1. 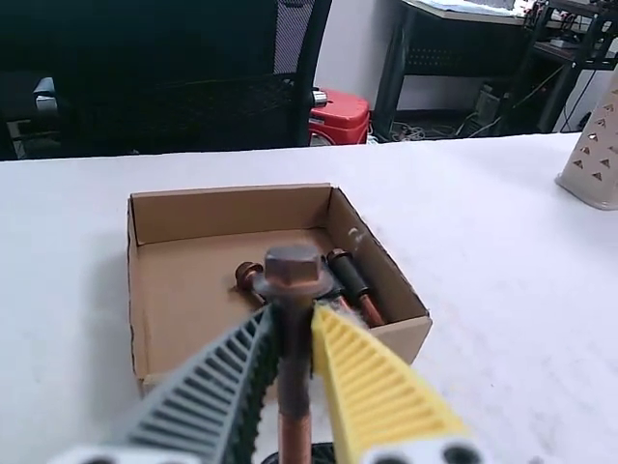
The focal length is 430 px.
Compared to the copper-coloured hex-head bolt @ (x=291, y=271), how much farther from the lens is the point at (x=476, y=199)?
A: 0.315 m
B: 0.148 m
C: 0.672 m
A
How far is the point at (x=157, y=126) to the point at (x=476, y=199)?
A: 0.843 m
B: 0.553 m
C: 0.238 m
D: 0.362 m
B
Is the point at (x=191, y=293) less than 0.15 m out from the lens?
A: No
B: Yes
A
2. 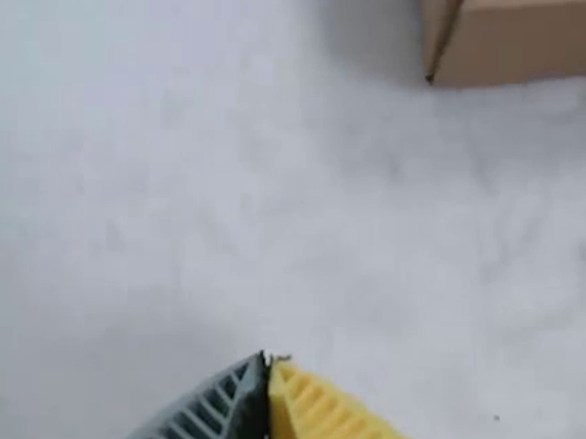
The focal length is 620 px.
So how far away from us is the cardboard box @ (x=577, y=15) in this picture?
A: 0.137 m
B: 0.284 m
A
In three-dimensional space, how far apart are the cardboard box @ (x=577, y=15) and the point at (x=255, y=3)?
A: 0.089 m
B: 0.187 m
A
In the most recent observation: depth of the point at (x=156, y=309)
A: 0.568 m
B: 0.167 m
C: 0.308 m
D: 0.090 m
B
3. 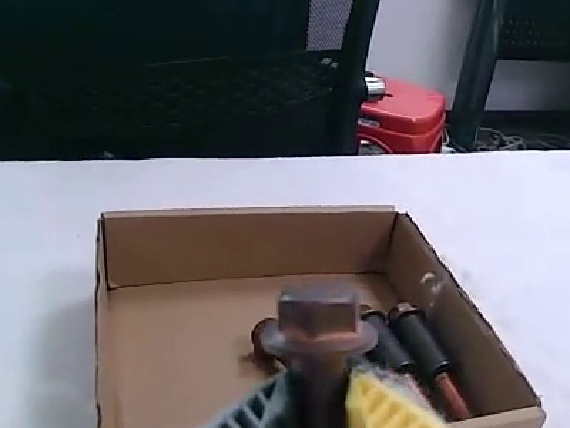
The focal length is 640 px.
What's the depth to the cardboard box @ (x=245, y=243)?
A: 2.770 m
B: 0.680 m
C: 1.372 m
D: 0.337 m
D
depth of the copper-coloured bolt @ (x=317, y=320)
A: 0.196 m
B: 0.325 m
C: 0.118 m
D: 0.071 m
C
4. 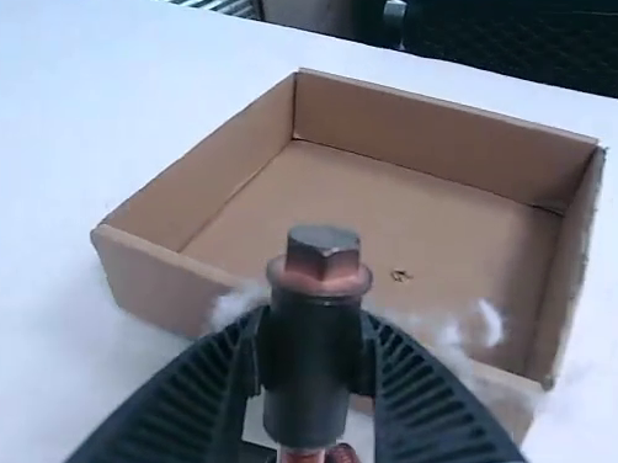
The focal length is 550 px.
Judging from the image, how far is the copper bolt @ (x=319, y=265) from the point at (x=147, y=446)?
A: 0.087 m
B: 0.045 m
B
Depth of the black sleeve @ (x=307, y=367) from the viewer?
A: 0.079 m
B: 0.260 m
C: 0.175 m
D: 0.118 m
D
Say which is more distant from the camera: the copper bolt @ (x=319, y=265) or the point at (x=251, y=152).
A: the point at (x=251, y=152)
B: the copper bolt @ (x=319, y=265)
A
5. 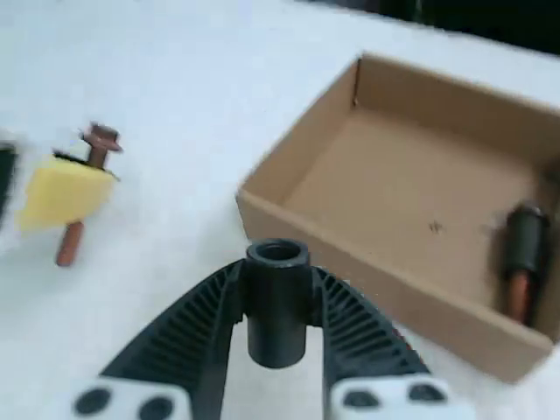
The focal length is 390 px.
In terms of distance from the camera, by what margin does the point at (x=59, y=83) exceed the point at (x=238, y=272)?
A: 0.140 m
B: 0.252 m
B
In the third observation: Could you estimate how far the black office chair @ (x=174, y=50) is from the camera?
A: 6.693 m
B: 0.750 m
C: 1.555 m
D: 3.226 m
B
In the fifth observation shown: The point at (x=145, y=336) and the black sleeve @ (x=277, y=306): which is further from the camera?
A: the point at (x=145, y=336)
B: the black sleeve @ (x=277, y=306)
B
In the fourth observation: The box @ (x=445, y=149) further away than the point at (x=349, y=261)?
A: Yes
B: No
A
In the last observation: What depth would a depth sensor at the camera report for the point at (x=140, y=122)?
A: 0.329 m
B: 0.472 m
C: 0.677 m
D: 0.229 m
A
